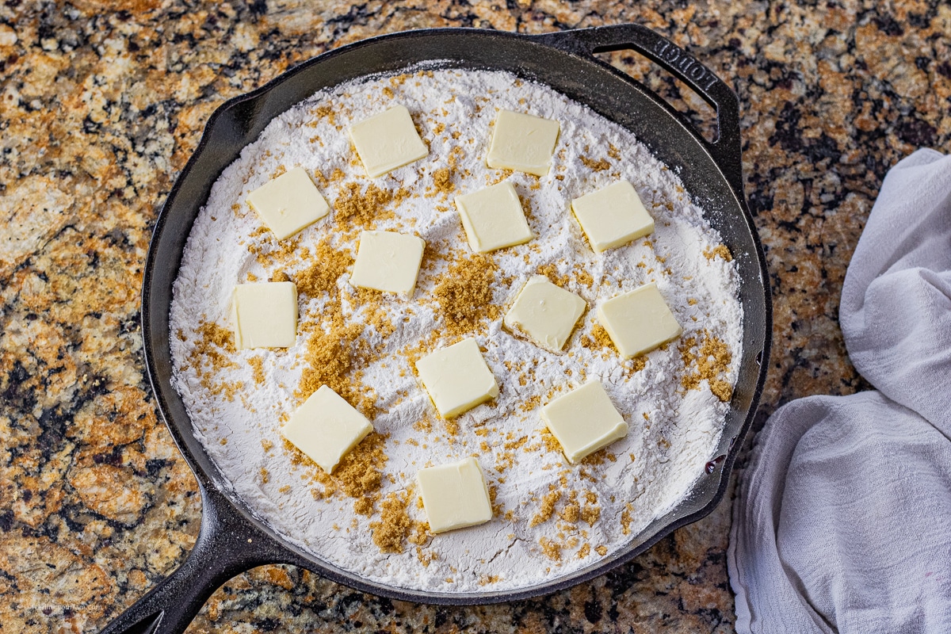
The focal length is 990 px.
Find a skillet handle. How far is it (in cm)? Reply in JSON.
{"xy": [677, 70], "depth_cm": 47.8}
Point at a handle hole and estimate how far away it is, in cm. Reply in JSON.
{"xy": [666, 89], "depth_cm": 53.3}
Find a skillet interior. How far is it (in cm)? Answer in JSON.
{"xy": [499, 58], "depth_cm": 51.8}
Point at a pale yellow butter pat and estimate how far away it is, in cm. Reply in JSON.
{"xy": [326, 428], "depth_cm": 46.1}
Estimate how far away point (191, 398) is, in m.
0.473
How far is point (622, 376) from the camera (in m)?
0.479
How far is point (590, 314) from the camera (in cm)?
48.8
